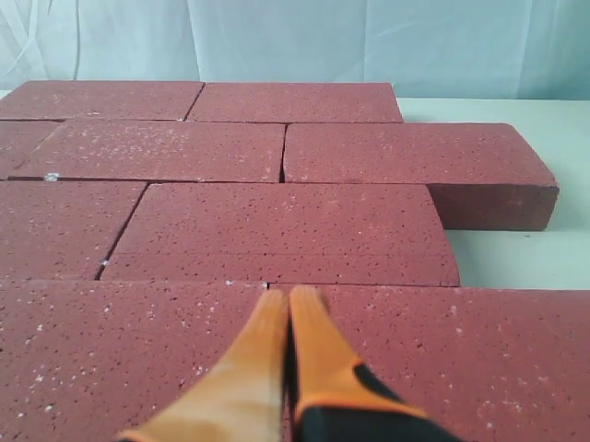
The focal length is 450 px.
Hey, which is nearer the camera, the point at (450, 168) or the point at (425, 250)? the point at (425, 250)
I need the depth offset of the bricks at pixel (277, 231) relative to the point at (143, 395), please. 10.5 centimetres
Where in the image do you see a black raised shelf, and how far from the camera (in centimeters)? I don't see any black raised shelf in this image.
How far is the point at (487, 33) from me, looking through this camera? 61.7 centimetres
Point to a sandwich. No sandwich in view, so I can't say.
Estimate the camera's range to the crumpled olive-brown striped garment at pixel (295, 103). I'd need a view that shows the crumpled olive-brown striped garment, and this one doesn't.
